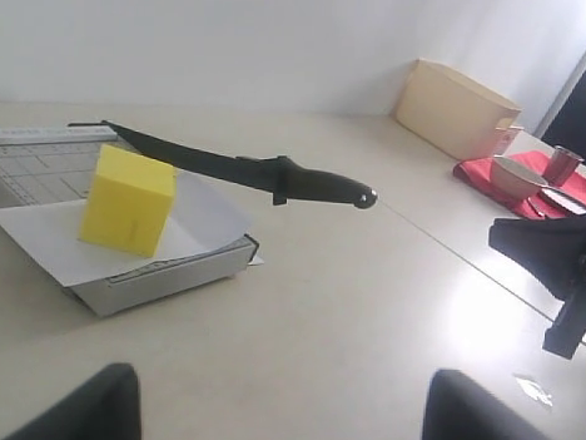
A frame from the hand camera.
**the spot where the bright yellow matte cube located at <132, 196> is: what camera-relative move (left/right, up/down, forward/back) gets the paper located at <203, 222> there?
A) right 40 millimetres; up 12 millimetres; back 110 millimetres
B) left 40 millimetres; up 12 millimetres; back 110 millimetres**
B

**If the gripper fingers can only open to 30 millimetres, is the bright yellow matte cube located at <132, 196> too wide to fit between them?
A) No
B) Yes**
B

